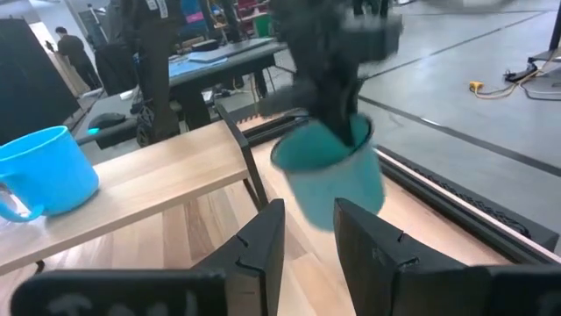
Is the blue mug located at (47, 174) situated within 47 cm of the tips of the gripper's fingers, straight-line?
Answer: Yes
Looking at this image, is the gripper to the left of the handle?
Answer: No
